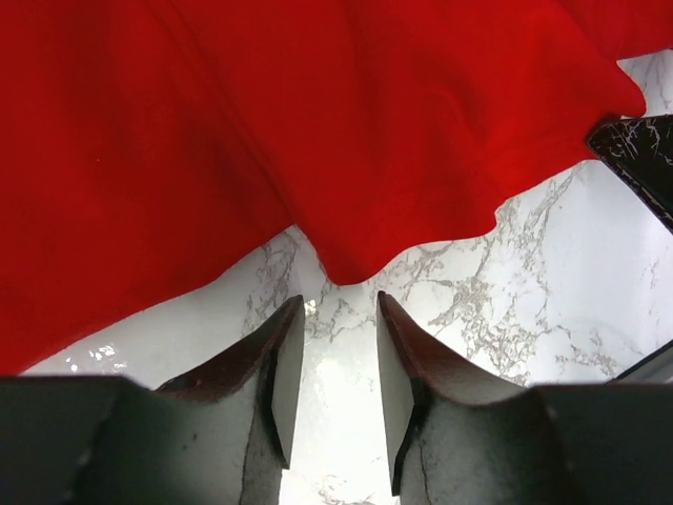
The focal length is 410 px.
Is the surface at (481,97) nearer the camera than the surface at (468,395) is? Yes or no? No
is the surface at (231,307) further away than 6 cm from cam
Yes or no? Yes
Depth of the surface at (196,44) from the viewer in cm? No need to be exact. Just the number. 11
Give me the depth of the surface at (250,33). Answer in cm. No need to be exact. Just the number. 11
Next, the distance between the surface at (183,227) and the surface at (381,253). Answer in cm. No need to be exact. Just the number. 7
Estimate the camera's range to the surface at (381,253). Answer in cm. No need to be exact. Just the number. 15
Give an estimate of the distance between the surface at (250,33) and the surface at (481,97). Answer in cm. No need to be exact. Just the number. 8
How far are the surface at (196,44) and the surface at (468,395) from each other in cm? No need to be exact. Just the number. 10
